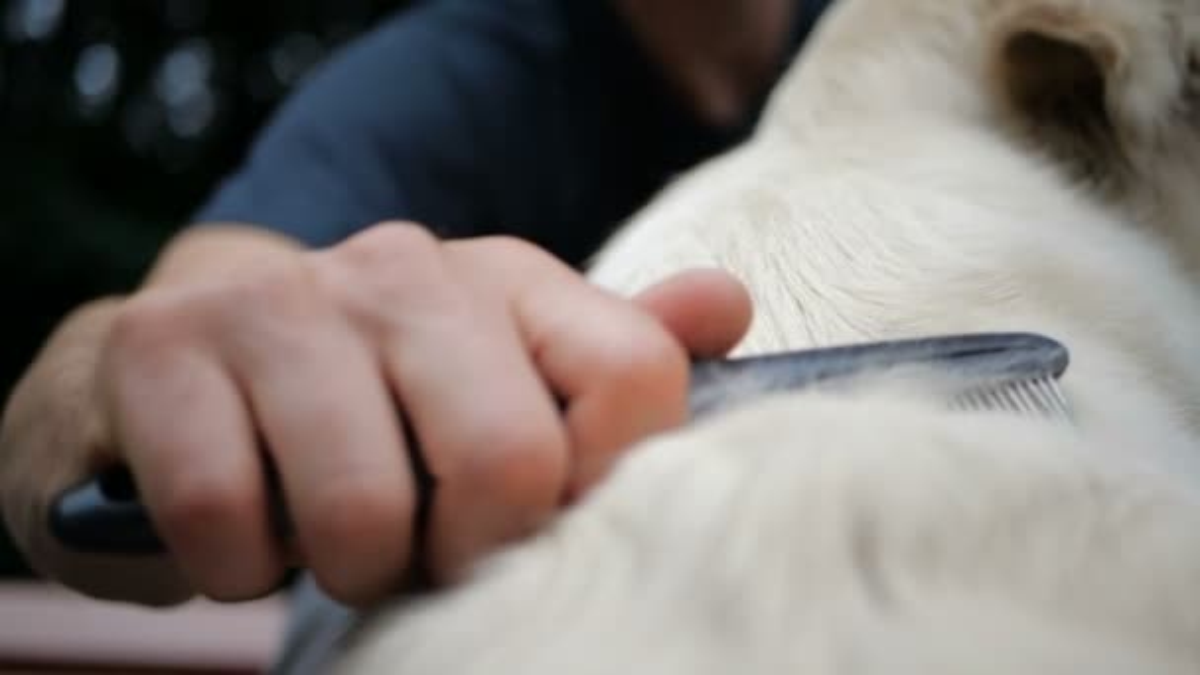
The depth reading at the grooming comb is 16.7 inches.
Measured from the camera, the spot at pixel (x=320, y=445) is 15.7 inches away.
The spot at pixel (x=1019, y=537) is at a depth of 14.7 inches.
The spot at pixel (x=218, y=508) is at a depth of 15.7 inches.
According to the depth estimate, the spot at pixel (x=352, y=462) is 15.5 inches from the camera.
